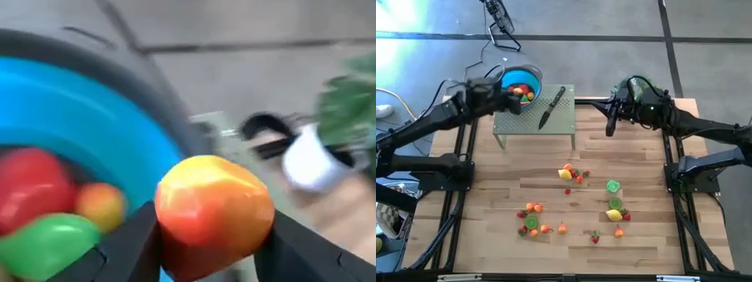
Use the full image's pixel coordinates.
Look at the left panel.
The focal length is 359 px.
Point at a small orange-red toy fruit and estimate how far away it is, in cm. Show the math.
Position in the image: (211, 214)
Endpoints: (159, 184), (228, 265)
Size in the image = sqrt((228 - 159)^2 + (265 - 184)^2) = 106 px
Actual size: about 2.6 cm
Distance from the camera = focal length * actual size / size in the image = 359 * 2.6 / 106 = 8.8 cm
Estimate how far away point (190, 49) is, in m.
2.52
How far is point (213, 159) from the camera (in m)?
0.09
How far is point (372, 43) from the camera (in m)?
4.04
